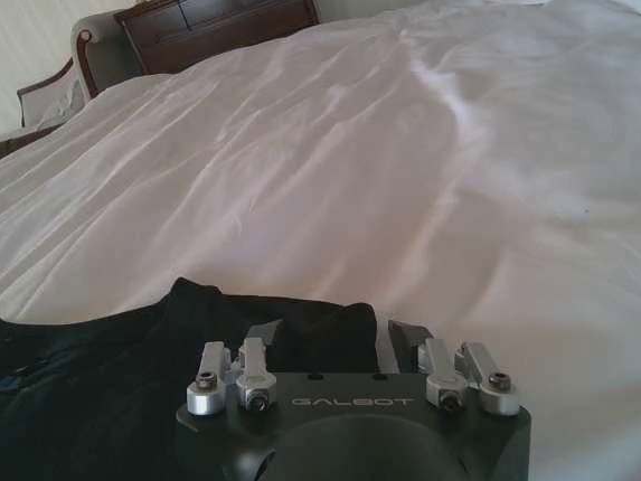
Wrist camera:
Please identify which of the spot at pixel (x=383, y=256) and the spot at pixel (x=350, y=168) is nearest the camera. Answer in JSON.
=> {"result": "spot at pixel (x=383, y=256)"}
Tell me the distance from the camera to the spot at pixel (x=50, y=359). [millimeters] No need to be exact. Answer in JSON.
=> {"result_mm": 267}
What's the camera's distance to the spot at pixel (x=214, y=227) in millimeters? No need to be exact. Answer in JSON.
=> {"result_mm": 366}
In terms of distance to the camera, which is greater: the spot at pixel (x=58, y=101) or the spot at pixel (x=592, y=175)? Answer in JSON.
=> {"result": "spot at pixel (x=58, y=101)"}
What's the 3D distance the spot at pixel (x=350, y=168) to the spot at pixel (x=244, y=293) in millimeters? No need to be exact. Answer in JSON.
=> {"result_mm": 158}
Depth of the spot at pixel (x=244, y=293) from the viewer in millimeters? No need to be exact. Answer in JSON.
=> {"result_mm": 286}
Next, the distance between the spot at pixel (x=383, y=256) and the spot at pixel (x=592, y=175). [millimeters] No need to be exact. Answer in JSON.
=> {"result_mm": 143}
